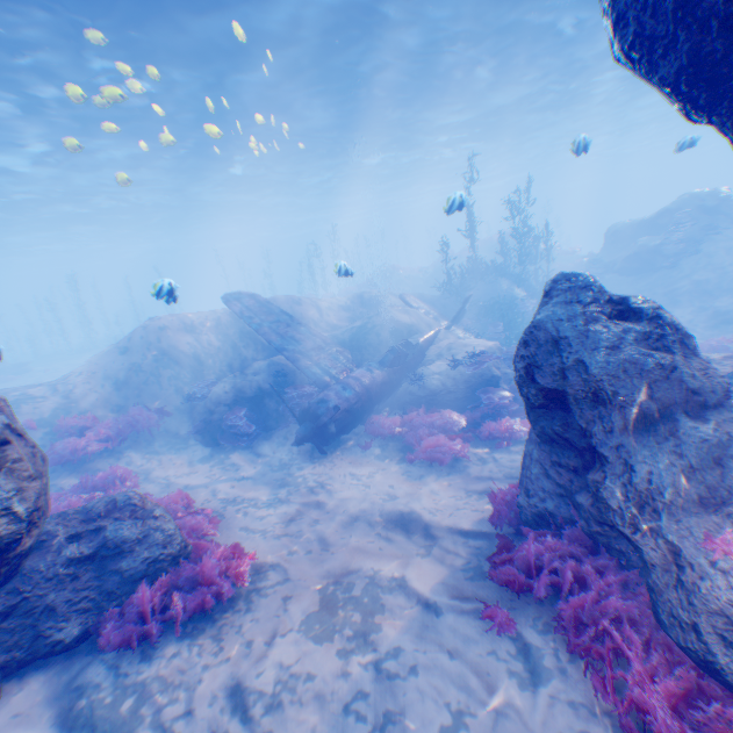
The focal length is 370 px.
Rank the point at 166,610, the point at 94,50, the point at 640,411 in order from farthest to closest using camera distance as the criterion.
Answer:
the point at 94,50
the point at 166,610
the point at 640,411

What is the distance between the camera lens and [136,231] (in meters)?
47.7

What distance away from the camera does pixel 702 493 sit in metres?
3.66

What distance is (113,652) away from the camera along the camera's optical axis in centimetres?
481

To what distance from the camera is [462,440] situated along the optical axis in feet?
33.3

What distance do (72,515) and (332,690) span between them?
185 inches

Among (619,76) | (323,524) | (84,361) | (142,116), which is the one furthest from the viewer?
(84,361)

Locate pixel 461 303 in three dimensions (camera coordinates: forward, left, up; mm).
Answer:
(16738, -4287, 2825)

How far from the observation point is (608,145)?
46.5 meters

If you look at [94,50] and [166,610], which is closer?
[166,610]

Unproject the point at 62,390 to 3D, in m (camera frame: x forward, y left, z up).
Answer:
(13.26, 10.87, -0.87)

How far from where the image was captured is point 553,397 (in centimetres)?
492

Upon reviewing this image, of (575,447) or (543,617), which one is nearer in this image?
(543,617)

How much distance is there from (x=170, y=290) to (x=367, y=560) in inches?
297

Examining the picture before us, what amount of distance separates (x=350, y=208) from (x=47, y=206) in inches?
1591

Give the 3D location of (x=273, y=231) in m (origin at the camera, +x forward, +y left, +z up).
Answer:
(73.28, 18.29, 26.55)

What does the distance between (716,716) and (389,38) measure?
20557 millimetres

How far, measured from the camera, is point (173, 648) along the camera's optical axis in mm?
4793

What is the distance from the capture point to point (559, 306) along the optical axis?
5074 mm

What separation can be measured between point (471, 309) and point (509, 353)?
24.5 feet

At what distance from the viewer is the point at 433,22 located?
14.8 meters

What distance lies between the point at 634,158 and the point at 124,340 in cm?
7866

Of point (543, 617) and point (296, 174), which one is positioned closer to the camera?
point (543, 617)
